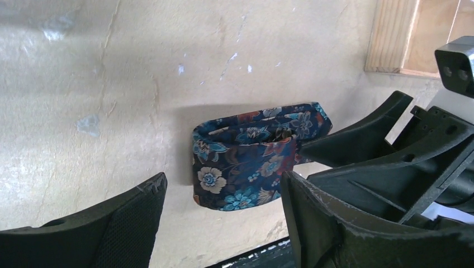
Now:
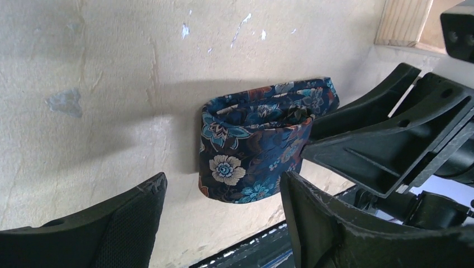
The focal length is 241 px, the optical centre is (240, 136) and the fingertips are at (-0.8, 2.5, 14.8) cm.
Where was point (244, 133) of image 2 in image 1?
[222, 147]
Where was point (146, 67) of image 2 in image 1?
[149, 98]
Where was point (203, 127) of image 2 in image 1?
[193, 144]
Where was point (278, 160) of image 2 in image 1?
[257, 173]
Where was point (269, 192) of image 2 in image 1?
[252, 203]
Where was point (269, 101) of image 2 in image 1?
[257, 124]
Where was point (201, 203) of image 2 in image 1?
[198, 213]
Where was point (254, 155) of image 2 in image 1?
[232, 167]
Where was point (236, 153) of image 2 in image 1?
[217, 165]
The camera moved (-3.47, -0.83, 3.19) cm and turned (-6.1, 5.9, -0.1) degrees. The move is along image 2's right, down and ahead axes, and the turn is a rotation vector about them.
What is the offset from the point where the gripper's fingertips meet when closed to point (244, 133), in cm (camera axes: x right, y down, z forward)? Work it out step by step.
Match in image 1: (222, 147)
Lens distortion: small
With the camera's turn undone = (222, 147) rotated by (6.1, -5.9, 0.1) degrees = (197, 121)
Shift in x = 197 - 244 = -47 px
Pixels from centre = 197 - 240 = -43 px
Depth = (focal length × move right - pixels from centre × move ahead) / shift = (241 × (-3.47) - (-43) × 3.19) / (-47) = (-836.27 - (-137.17)) / (-47) = -699.1 / (-47) = 14.9 cm
Right of the camera = (x - centre x) × depth / focal length = (244 - 240) × 14.9 / 241 = 0.2 cm
Down from the camera = (y - centre y) × depth / focal length = (133 - 136) × 14.9 / 241 = -0.2 cm
Offset = (right, down, depth) - fingertips = (0.2, -0.2, 14.9) - (-0.8, 2.5, 14.8) = (1.0, -2.7, 0.1) cm
Between the fingers? no
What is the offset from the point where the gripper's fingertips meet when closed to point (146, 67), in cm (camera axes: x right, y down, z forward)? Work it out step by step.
Match in image 1: (149, 98)
Lens distortion: small
With the camera's turn undone = (149, 98) rotated by (6.1, -5.9, 0.1) degrees = (117, 68)
Shift in x = 117 - 146 = -29 px
Pixels from centre = 117 - 240 = -123 px
Depth = (focal length × move right - pixels from centre × move ahead) / shift = (241 × (-3.47) - (-123) × 3.19) / (-29) = (-836.27 - (-392.37)) / (-29) = -443.9 / (-29) = 15.3 cm
Right of the camera = (x - centre x) × depth / focal length = (146 - 240) × 15.3 / 241 = -6.0 cm
Down from the camera = (y - centre y) × depth / focal length = (67 - 136) × 15.3 / 241 = -4.4 cm
Offset = (right, down, depth) - fingertips = (-6.0, -4.4, 15.3) - (-0.8, 2.5, 14.8) = (-5.2, -6.9, 0.5) cm
Between the fingers? no
